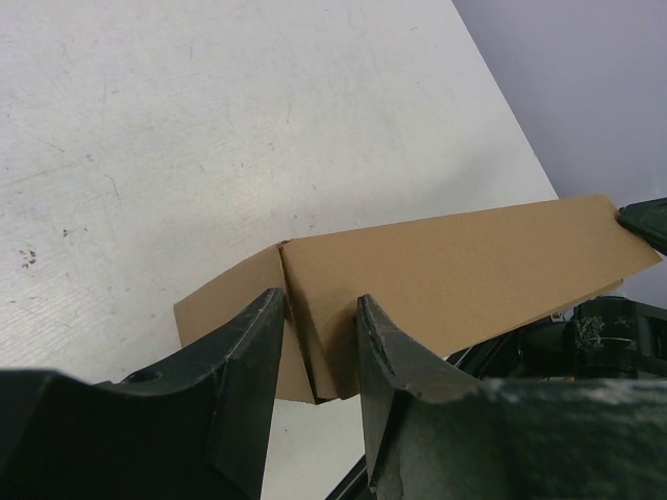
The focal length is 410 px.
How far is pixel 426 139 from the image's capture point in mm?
497

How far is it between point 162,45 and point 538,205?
1.047 feet

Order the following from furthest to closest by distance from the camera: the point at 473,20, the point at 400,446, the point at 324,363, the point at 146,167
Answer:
the point at 473,20, the point at 146,167, the point at 324,363, the point at 400,446

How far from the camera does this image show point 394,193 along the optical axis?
1.465ft

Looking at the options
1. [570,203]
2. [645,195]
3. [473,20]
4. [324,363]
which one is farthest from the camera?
[473,20]

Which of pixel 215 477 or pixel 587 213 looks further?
pixel 587 213

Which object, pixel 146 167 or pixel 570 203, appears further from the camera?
pixel 146 167

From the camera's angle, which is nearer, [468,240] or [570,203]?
[468,240]

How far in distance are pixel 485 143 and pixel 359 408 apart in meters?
0.401

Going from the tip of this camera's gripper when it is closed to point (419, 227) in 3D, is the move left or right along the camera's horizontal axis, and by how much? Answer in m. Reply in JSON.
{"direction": "right", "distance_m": 0.045}

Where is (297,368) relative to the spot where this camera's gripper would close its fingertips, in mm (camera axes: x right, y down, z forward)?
(-7, 24, 1)

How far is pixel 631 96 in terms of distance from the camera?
56.8 cm

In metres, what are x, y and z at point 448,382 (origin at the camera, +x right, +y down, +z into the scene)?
(0.020, 0.022, 0.071)

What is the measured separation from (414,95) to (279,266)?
423 mm

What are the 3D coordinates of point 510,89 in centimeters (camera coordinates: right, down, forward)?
(29.6, -27.5, 67.3)

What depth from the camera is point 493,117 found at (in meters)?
0.591

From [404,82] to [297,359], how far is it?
44.3cm

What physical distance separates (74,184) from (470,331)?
0.273 m

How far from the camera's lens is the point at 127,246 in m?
0.291

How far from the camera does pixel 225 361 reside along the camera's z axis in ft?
0.269

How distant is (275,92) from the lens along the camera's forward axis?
1.289 ft

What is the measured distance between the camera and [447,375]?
76 mm

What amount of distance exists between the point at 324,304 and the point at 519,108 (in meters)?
0.669

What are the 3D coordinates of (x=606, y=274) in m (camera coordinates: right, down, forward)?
(0.162, 0.012, 0.240)

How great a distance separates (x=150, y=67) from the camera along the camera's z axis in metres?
0.332

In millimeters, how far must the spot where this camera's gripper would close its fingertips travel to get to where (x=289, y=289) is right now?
12

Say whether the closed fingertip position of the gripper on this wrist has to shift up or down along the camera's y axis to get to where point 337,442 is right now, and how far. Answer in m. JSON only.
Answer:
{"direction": "down", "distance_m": 0.140}
